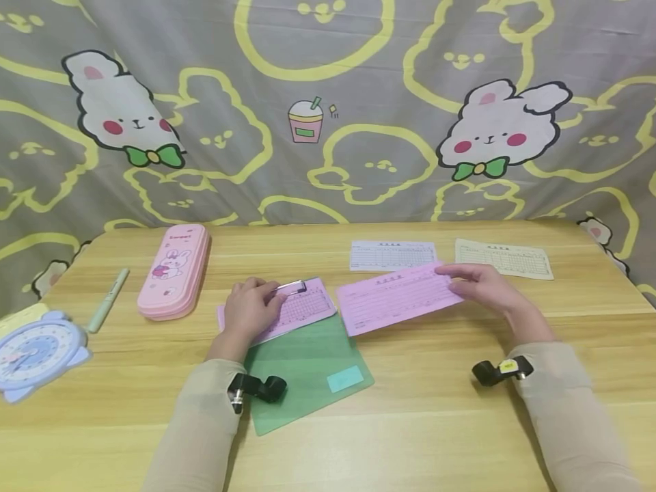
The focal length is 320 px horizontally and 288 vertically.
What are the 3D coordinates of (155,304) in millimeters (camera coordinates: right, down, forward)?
(-251, 96, 502)

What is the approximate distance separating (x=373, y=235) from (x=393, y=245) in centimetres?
5.2

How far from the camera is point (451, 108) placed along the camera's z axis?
1.579 ft

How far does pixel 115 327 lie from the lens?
1.738 ft

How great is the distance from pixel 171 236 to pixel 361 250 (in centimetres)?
34.8

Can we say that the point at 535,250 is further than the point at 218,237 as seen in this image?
No

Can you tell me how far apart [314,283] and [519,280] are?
1.176 feet

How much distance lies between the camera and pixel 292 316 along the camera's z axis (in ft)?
1.660

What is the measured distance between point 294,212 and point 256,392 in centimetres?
38.9

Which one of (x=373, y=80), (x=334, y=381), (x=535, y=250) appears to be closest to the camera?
(x=334, y=381)

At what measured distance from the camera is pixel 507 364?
0.351 meters

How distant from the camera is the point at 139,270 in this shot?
63.3cm

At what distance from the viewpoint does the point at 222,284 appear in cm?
57.7

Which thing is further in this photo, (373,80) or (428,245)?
(428,245)

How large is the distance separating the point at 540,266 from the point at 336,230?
0.401 m

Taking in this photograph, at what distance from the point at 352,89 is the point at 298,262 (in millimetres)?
335

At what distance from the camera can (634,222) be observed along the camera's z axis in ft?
1.615

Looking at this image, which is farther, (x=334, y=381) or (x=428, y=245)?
(x=428, y=245)

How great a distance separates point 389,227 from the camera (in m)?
0.663

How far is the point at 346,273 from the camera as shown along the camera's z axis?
575mm

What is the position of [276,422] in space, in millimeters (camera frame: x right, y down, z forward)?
(-61, 237, 393)

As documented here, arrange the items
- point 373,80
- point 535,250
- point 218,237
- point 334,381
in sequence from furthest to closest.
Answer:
point 218,237
point 535,250
point 373,80
point 334,381

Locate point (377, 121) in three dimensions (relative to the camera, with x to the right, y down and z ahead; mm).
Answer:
(81, -224, 511)
